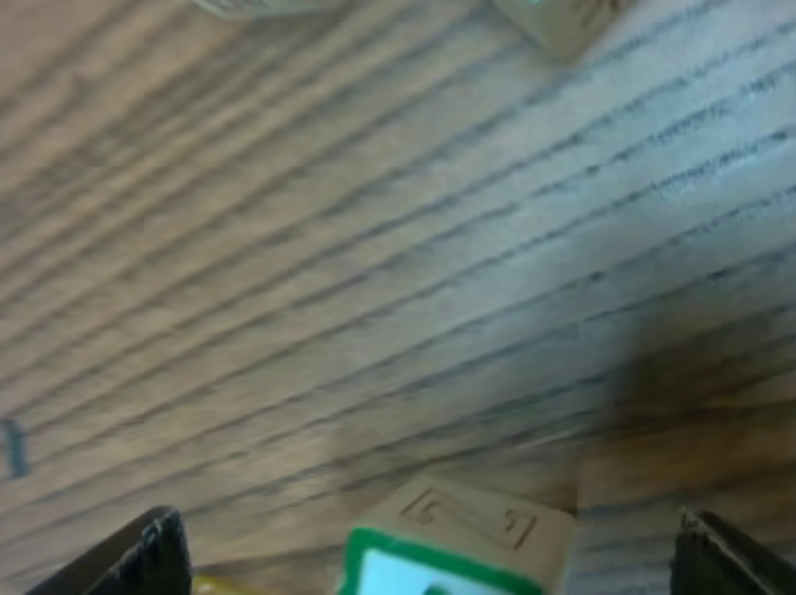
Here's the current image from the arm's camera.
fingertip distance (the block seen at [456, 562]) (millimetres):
8
